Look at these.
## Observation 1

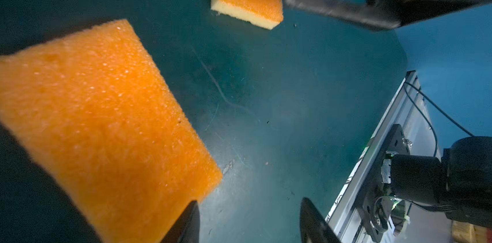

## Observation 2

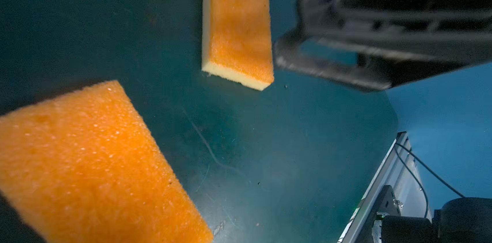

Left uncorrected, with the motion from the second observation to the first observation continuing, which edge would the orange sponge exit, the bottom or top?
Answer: top
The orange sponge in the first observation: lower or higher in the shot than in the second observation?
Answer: higher
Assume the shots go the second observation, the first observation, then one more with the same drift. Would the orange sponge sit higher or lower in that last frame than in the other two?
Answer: higher
